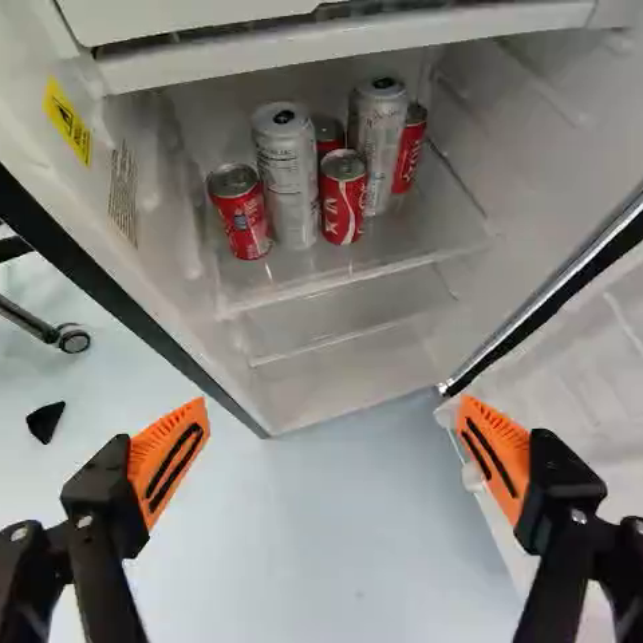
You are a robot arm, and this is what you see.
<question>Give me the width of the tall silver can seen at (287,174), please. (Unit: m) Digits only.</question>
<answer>0.058</answer>
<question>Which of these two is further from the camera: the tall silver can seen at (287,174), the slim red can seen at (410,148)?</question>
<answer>slim red can</answer>
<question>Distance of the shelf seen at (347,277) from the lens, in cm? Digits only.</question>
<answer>41.1</answer>
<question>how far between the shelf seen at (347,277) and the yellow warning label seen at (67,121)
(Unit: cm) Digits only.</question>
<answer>30.1</answer>
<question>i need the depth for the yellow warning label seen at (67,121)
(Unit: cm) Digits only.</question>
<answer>15.1</answer>
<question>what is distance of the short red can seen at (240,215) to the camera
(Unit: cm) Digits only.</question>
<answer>35.5</answer>
